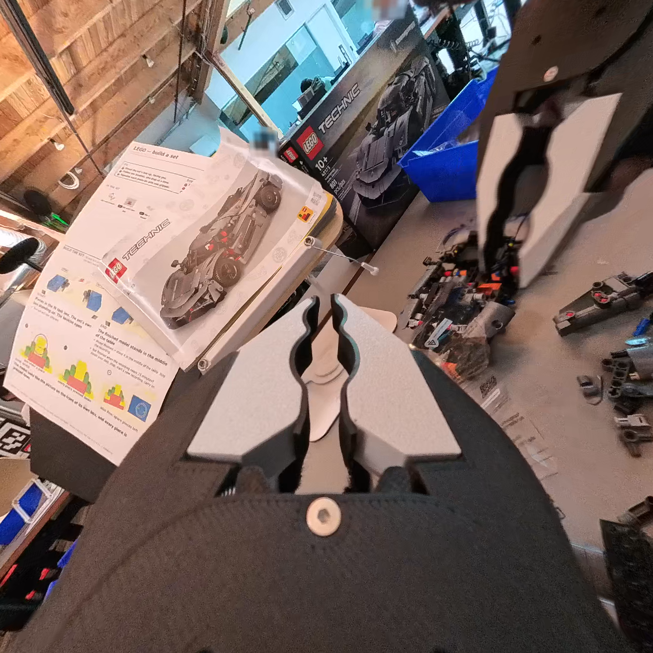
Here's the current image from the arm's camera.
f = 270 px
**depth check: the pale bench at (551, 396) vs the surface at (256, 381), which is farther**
The pale bench at (551, 396)

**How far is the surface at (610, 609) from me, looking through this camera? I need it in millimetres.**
144 mm

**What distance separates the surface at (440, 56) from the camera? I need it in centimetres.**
259.0 cm

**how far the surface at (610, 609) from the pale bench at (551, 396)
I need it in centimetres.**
13.1 cm

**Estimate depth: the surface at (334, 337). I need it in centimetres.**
48.5 cm

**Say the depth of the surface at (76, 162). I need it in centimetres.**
470.8 cm

